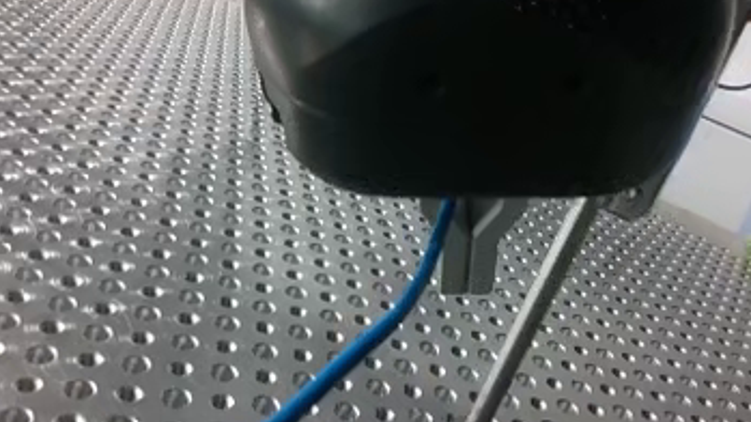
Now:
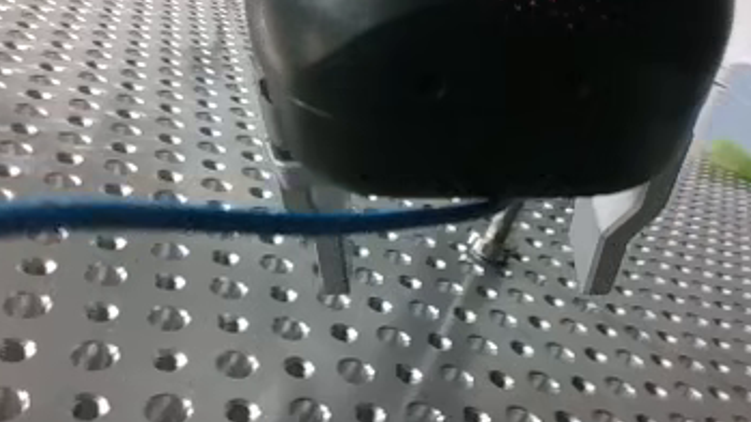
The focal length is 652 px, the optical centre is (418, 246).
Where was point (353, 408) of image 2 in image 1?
out of view
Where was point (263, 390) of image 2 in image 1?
out of view
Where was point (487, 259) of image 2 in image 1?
out of view
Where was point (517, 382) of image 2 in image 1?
out of view
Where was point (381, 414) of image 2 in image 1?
out of view
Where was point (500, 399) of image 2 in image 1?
out of view
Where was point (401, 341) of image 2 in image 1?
out of view
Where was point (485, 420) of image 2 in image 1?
out of view
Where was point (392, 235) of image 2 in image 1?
out of view
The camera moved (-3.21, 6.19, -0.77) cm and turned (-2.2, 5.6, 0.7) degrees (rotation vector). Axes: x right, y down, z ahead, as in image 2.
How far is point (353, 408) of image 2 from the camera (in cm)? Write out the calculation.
Match in image 1: out of view, so can't triangulate
Depth by eye ≈ 14.6 cm
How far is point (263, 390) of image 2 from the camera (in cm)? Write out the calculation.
Match in image 1: out of view, so can't triangulate
Depth by eye ≈ 14.1 cm
